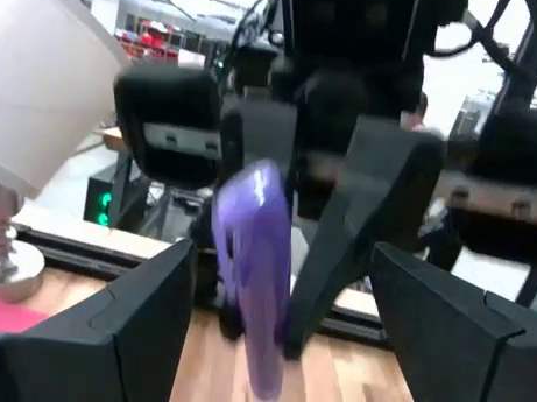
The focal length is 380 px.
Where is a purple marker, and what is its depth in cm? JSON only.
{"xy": [249, 209], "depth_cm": 7.4}
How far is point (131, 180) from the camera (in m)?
1.84
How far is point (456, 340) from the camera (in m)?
0.07
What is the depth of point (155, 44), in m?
3.98
